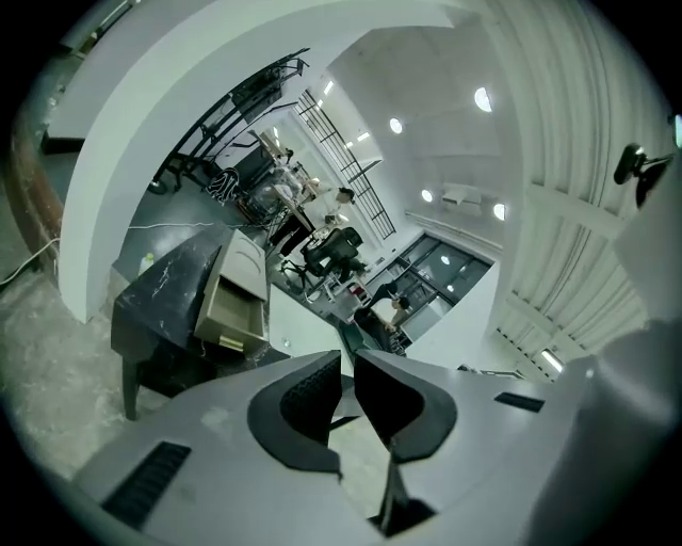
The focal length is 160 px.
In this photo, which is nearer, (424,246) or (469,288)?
(469,288)

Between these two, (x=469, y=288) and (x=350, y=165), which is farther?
(x=350, y=165)

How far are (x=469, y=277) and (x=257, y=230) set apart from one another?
20.257ft

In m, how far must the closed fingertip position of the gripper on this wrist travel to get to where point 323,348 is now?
0.474

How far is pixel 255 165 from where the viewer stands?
88.32 inches

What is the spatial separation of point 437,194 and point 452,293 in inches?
154.97

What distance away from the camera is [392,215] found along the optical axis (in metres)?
7.225

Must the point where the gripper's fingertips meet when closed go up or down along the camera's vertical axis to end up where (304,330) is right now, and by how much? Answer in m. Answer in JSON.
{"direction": "down", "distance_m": 0.146}

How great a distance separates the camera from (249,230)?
7.131 feet

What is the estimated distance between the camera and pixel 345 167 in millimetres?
5779

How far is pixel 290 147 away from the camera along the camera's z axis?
4730 millimetres

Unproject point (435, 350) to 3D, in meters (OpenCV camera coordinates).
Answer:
(2.390, 2.094, 3.631)

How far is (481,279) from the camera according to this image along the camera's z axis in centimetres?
393.5

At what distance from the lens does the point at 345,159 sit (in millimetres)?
5671

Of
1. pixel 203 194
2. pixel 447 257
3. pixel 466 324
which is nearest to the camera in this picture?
pixel 203 194

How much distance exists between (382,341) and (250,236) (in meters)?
2.372

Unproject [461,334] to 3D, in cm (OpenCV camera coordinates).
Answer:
(306.6, 166.0, 346.9)

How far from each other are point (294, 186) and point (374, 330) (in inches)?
103.18

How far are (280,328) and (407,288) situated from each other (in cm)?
599.7

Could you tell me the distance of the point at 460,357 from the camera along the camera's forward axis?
315.8 cm

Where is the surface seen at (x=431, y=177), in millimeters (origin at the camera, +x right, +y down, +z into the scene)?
(3392, -3657, 5306)

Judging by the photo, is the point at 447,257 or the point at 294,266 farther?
the point at 447,257

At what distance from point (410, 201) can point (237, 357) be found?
843.3 centimetres

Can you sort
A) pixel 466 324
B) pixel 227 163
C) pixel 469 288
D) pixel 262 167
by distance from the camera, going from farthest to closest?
1. pixel 469 288
2. pixel 466 324
3. pixel 262 167
4. pixel 227 163

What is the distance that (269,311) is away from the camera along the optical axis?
409mm

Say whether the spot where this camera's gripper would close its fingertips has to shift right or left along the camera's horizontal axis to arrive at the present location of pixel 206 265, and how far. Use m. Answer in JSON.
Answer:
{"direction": "left", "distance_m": 0.325}

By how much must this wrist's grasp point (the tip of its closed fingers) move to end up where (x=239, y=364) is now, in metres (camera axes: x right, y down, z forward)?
(-0.189, 0.108, 0.114)
